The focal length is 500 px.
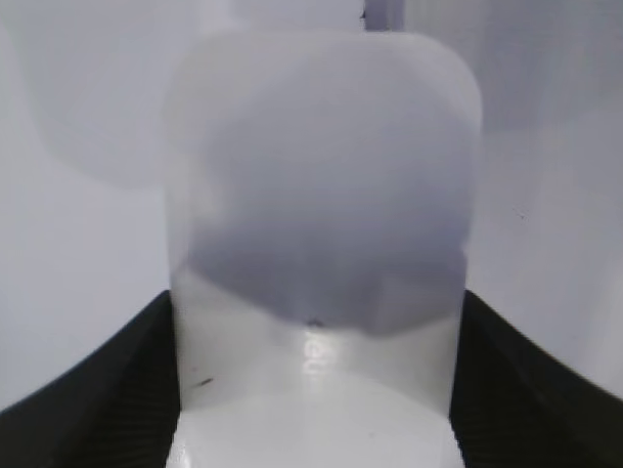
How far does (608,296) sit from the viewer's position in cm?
29.1

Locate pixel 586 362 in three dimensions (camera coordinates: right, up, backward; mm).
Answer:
(162, -75, -299)

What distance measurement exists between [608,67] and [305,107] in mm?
235

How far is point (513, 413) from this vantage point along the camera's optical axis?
0.270 feet

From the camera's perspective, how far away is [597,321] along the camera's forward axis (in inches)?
11.56

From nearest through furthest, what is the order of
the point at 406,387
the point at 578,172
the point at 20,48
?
the point at 406,387
the point at 20,48
the point at 578,172

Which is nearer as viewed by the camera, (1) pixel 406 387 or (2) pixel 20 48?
(1) pixel 406 387

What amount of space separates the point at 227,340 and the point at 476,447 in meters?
0.05

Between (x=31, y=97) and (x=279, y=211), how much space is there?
18.7cm

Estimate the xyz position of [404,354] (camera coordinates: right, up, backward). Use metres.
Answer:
(0.020, -0.026, -0.109)

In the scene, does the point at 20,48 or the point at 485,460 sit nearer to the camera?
the point at 485,460

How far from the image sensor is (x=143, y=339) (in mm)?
93

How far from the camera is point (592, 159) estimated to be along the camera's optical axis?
270 millimetres

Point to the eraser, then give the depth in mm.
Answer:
[316, 214], 100 mm

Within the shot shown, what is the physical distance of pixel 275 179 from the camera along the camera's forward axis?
0.10 m

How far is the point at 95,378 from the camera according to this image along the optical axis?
8.2cm

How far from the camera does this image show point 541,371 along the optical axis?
3.26 inches
